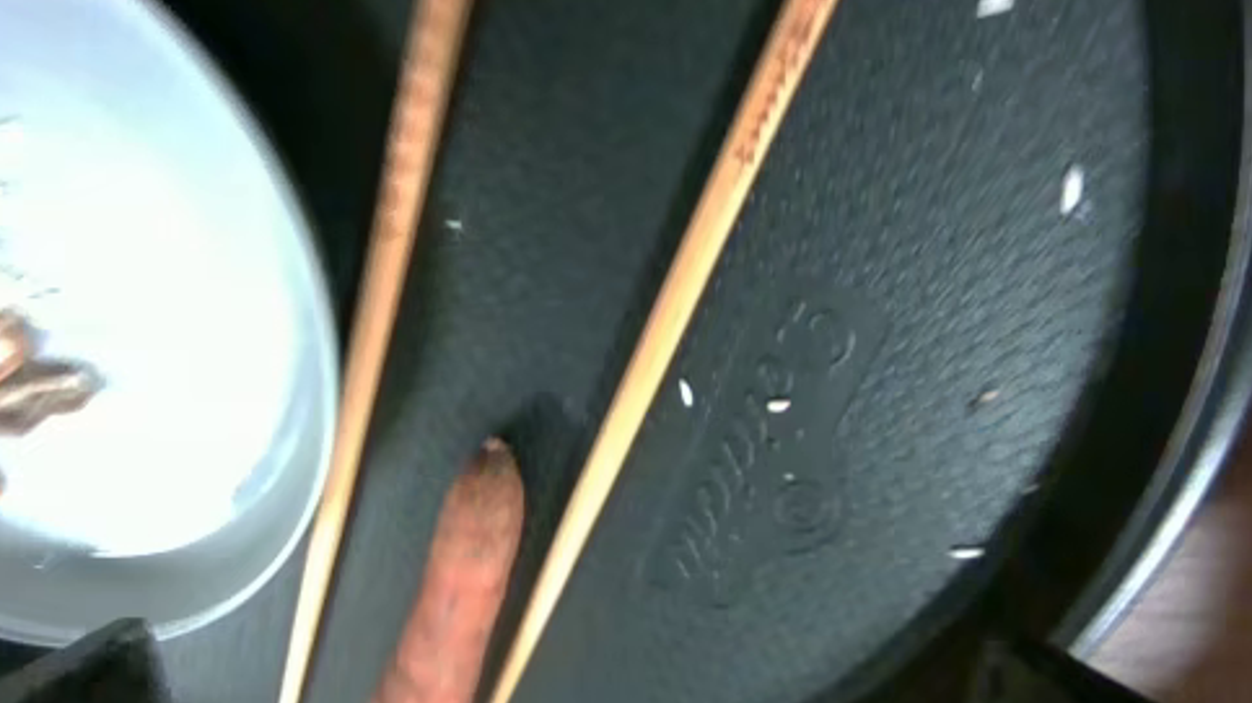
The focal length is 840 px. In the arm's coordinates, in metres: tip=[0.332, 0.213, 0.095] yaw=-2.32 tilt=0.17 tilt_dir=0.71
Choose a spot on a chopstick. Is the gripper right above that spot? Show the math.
Chopstick: at (618, 437)
Where the gripper would land: (632, 342)
Error right in the picture ≈ -0.002 m
Error up in the picture ≈ -0.024 m
Picture right, in the arm's axes = (cos(yaw), sin(yaw)) = (cos(-2.32), sin(-2.32)) = (-0.681, -0.732)
Picture up, in the arm's axes = (-sin(yaw), cos(yaw)) = (0.732, -0.681)
Move = error right × picture right + error up × picture up = -0.002 × (-0.681, -0.732) + (-0.024) × (0.732, -0.681) = (-0.016, 0.018) m
Target = tip + move = (0.332, 0.213) + (-0.016, 0.018) = (0.316, 0.231) m
Distance to move = √((-0.016)² + 0.018²) = 0.024 m
Lined up (within 0.02 m)? 0.024 ≥ 0.02, so no
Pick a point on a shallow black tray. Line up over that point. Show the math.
Shallow black tray: at (1009, 346)
Where the gripper would land: (632, 342)
Error right in the picture ≈ 0.077 m
Error up in the picture ≈ 0.004 m
Picture right, in the arm's axes = (cos(yaw), sin(yaw)) = (cos(-2.32), sin(-2.32)) = (-0.681, -0.732)
Picture up, in the arm's axes = (-sin(yaw), cos(yaw)) = (0.732, -0.681)
Move = error right × picture right + error up × picture up = 0.077 × (-0.681, -0.732) + 0.004 × (0.732, -0.681) = (-0.050, -0.059) m
Target = tip + move = (0.332, 0.213) + (-0.050, -0.059) = (0.282, 0.154) m
Distance to move = √((-0.050)² + (-0.059)²) = 0.077 m
Lined up already (within 0.02 m)? 0.077 ≥ 0.02, so no
